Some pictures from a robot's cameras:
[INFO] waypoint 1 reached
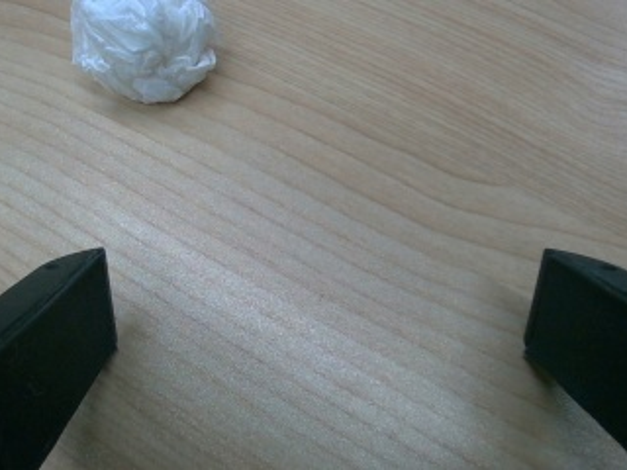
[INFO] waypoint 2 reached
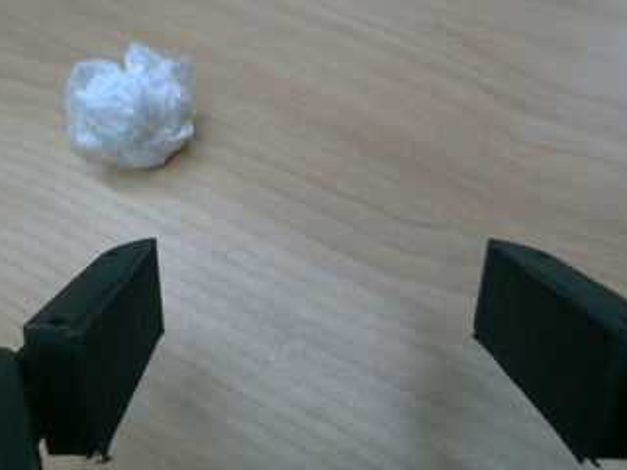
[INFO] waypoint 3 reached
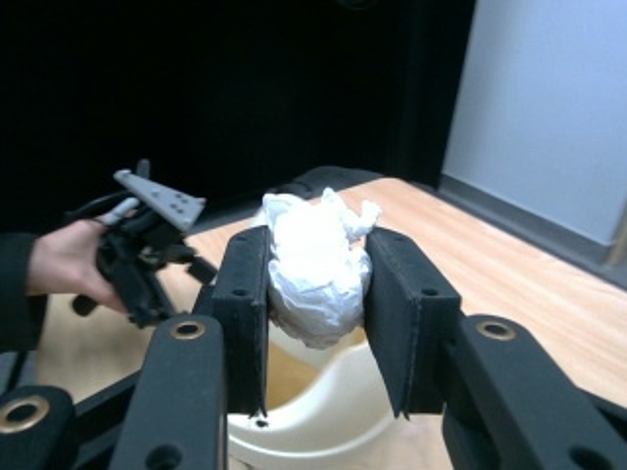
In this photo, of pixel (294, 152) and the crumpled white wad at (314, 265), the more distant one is pixel (294, 152).
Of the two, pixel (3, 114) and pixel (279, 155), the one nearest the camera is pixel (3, 114).
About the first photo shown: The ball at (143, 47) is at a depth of 10.6cm.
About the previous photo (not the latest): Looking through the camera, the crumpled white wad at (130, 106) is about 12.0cm away.
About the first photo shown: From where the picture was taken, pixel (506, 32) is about 14.6cm away.
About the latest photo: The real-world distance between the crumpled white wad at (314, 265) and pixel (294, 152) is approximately 145.1cm.
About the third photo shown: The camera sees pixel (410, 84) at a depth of 160.4cm.
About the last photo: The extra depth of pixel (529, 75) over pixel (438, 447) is 114.6cm.
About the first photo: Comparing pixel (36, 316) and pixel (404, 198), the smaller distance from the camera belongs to pixel (36, 316).
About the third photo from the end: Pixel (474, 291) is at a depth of 10.6cm.
